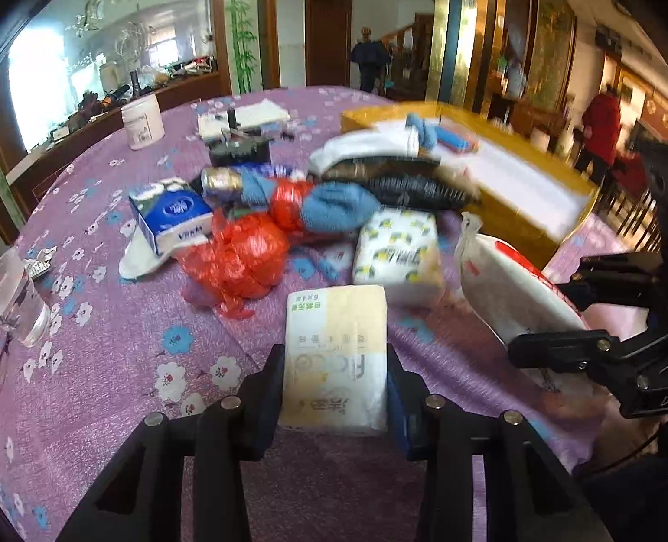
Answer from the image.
(1) From the camera, how far is the point at (481, 115)? Roughly is fine. Answer in a sentence.
Solution: I'd say 180 centimetres.
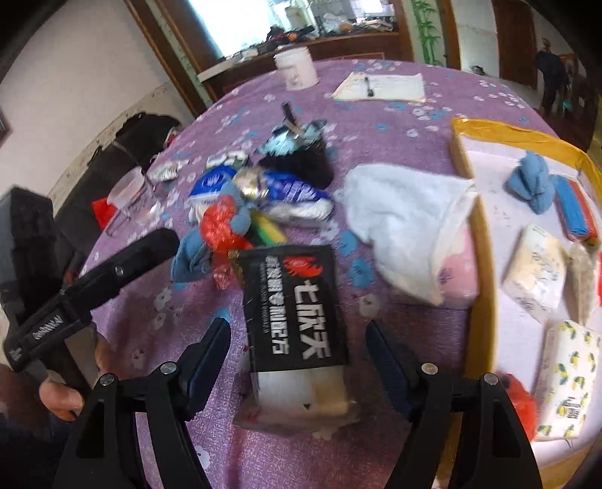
(2) From the camera, how far is the point at (370, 238)? Roughly is fine. Answer in a sentence.
Solution: I'd say 15 centimetres.
